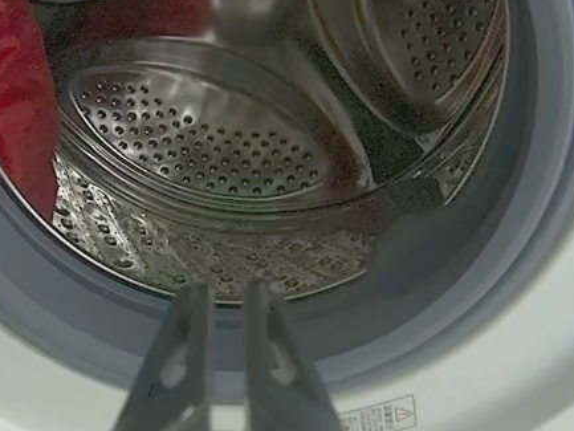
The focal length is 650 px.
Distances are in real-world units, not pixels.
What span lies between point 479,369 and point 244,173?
44.9 cm

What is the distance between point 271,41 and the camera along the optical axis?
69.0 centimetres

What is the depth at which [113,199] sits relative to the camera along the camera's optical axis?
0.714 metres

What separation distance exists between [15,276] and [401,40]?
47.3cm

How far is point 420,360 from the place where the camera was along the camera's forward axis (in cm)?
37.7

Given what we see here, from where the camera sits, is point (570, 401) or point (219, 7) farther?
point (219, 7)

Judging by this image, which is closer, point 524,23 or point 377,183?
point 524,23

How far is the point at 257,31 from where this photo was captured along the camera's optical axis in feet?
2.242

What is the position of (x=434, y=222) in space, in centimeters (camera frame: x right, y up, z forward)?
(8.6, -0.5, 39.2)

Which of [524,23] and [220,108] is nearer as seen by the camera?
[524,23]

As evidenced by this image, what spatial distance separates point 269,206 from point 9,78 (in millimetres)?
359

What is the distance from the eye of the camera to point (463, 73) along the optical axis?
0.693 meters

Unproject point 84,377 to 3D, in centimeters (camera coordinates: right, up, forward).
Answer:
(-12.5, -10.0, 38.8)

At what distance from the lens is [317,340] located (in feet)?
1.285

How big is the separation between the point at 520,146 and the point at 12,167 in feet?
1.202

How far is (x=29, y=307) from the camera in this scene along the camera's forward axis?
1.182 feet

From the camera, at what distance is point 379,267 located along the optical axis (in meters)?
0.414

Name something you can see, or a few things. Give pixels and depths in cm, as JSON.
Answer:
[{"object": "red strip", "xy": [7, 69], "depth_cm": 49.9}]
